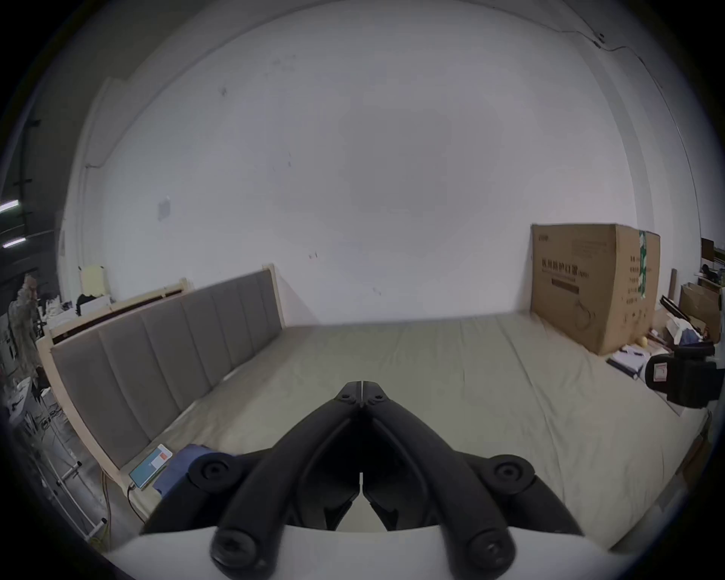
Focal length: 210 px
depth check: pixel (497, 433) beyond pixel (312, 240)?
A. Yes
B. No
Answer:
B. No
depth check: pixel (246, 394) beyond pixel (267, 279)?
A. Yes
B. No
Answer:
B. No
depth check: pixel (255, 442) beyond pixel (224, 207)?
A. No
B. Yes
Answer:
A. No
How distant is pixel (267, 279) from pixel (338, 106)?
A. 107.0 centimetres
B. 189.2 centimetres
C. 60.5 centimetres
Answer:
A. 107.0 centimetres
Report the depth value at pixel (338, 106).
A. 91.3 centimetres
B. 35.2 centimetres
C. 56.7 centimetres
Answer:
A. 91.3 centimetres
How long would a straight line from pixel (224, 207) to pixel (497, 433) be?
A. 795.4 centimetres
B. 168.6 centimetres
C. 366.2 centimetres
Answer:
B. 168.6 centimetres
